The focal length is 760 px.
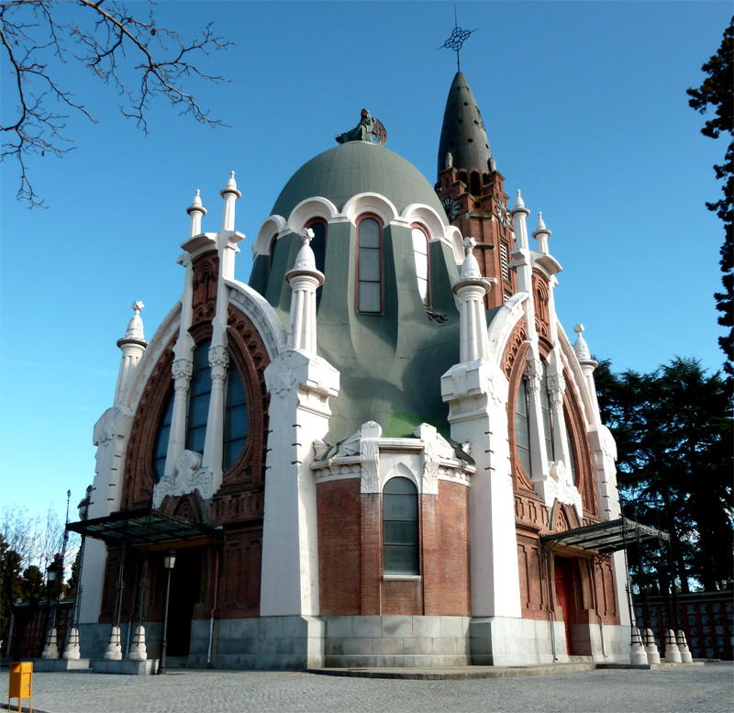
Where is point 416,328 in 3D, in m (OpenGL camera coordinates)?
(1.78, 1.03, -27.62)

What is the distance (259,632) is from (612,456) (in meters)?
16.2

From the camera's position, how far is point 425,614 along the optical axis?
20.2 meters

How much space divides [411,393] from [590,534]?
23.9 ft

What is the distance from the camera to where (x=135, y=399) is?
92.7ft

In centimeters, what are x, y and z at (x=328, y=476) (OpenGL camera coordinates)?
(-107, -339, -2144)

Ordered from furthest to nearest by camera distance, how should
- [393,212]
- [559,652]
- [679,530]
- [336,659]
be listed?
[679,530]
[393,212]
[559,652]
[336,659]

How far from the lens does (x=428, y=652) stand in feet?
64.8

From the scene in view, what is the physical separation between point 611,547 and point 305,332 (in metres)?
13.0

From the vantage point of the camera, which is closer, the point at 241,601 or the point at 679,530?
the point at 241,601

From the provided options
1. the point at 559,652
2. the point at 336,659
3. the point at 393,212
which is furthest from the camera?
the point at 393,212

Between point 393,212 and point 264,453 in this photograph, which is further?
point 393,212

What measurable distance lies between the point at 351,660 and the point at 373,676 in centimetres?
250

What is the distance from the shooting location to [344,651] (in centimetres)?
1984

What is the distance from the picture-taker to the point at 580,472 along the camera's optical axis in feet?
94.1

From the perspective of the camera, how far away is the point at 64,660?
20.2 meters

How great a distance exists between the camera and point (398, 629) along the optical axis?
19.9 m

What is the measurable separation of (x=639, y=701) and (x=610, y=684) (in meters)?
3.52

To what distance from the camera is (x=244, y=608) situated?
841 inches

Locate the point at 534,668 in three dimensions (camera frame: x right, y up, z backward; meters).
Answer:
(4.16, -7.75, -18.88)

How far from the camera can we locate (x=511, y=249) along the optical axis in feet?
172

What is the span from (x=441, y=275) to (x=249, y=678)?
17679 mm

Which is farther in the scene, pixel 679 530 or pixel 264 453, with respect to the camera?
pixel 679 530
